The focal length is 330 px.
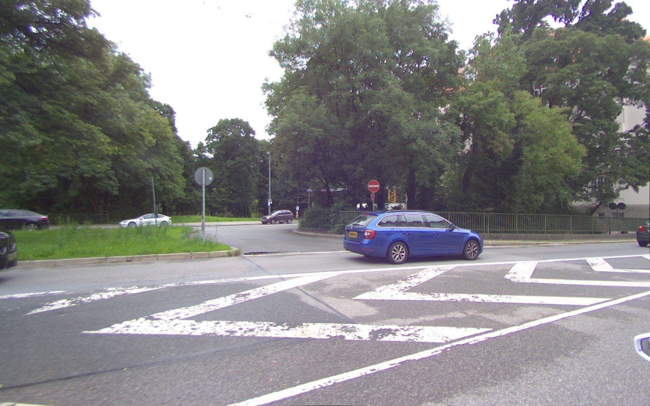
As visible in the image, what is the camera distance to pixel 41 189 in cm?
3583

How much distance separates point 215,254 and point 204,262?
1709 millimetres

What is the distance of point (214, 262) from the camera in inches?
345

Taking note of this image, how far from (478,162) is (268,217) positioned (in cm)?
2657

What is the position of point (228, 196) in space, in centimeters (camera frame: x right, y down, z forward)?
(-1998, -179, 6746)

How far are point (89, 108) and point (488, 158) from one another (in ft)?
72.9

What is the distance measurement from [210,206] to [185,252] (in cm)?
6142

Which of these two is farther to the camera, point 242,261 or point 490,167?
point 490,167

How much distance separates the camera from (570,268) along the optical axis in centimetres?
869

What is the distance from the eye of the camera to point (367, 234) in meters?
8.86

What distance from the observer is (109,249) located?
31.3 feet

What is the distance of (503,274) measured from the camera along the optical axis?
25.1 feet

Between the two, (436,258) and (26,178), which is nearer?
(436,258)

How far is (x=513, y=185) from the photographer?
24354 millimetres

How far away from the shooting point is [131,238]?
38.8 ft

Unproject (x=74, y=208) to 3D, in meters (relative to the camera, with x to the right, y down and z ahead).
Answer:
(-27.88, 0.32, 36.78)

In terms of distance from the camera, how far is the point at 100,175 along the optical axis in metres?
33.3

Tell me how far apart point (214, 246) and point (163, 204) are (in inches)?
2287

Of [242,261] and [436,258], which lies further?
[436,258]

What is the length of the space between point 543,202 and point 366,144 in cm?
1600

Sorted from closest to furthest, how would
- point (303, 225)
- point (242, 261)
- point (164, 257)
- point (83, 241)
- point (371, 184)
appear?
point (242, 261) → point (164, 257) → point (83, 241) → point (371, 184) → point (303, 225)

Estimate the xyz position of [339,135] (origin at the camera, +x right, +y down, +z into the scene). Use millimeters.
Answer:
(642, -3500, 17471)

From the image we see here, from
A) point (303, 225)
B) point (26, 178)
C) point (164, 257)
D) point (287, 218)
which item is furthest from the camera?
point (287, 218)
